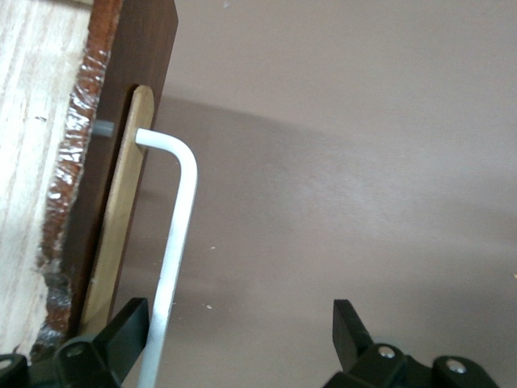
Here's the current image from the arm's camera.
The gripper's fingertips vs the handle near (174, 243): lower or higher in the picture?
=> Lower
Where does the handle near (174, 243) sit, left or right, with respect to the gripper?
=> Left
